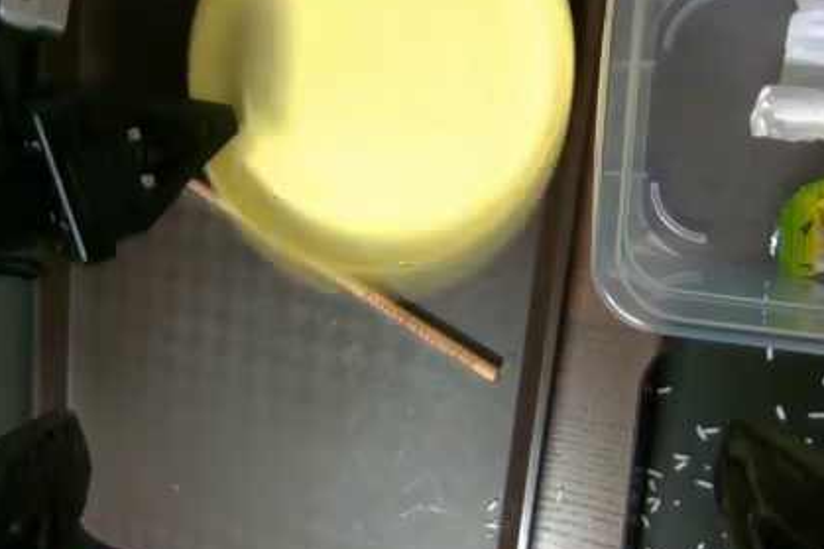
Question: Does the ray from the fingers go within 5 cm of the thin wooden chopstick?
(A) No (B) Yes
Answer: (A)

Question: Is the thin wooden chopstick still farther away than 9 cm along the line the tool tip is pointing?
(A) No (B) Yes
Answer: (B)

